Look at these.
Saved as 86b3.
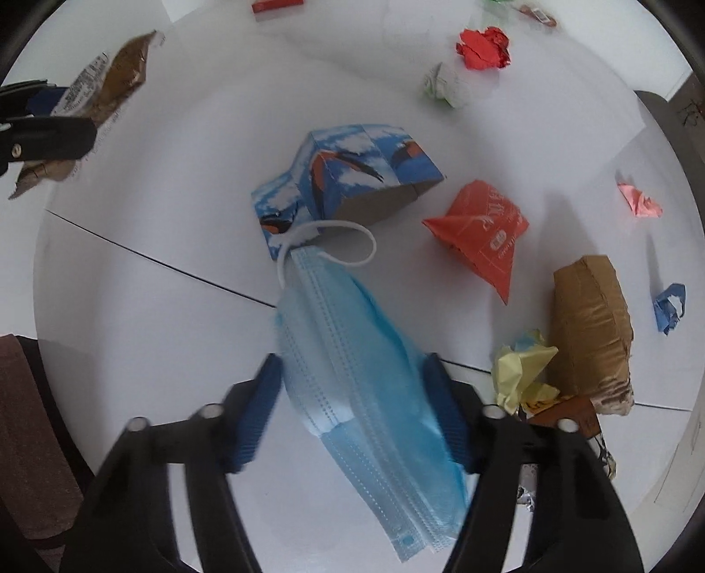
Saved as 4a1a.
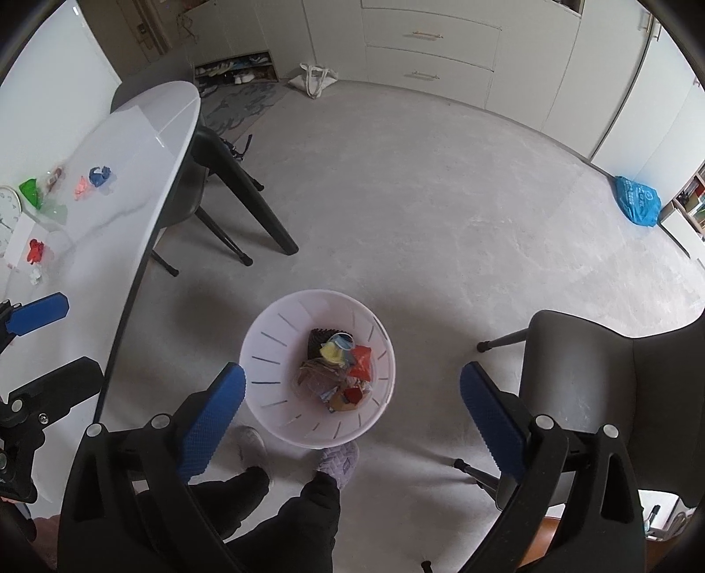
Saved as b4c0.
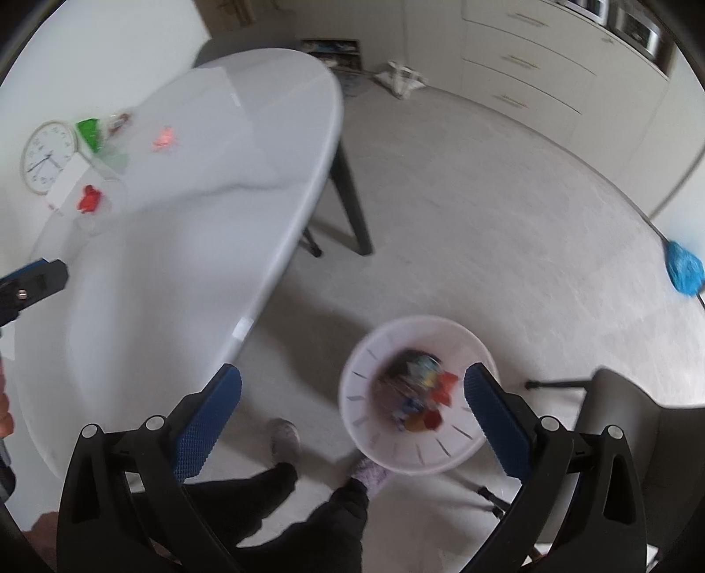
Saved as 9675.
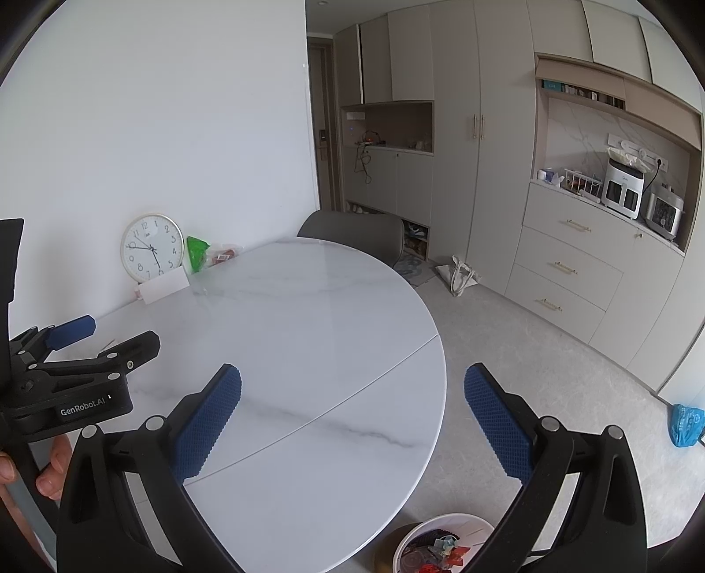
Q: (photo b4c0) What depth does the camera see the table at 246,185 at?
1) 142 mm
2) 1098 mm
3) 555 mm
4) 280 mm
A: 4
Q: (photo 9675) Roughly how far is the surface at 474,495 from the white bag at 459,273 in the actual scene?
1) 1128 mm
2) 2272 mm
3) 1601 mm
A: 3
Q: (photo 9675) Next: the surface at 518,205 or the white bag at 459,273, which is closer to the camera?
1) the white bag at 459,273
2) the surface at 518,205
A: 2
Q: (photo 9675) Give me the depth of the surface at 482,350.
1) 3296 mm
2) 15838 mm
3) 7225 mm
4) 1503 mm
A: 4
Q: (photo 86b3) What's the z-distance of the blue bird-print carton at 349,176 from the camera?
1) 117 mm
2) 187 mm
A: 1
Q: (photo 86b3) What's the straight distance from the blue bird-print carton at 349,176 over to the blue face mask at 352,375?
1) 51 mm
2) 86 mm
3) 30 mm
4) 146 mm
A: 2
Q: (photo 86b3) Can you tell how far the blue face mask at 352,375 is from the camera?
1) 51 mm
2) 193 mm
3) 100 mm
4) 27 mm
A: 3
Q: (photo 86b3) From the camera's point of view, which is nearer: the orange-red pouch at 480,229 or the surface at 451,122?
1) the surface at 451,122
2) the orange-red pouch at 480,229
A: 2
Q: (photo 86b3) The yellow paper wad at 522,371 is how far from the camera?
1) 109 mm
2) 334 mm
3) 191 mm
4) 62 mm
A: 1
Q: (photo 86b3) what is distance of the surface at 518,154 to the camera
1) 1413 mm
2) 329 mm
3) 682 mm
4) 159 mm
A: 4
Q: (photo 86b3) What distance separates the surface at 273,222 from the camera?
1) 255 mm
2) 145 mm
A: 2
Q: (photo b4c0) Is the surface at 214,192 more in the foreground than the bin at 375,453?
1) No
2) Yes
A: 2
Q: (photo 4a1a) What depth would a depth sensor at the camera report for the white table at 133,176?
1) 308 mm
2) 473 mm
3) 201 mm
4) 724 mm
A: 1
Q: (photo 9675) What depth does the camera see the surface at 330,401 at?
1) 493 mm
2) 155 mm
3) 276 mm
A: 1
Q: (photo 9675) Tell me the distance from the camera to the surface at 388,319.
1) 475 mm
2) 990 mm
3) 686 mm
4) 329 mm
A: 3
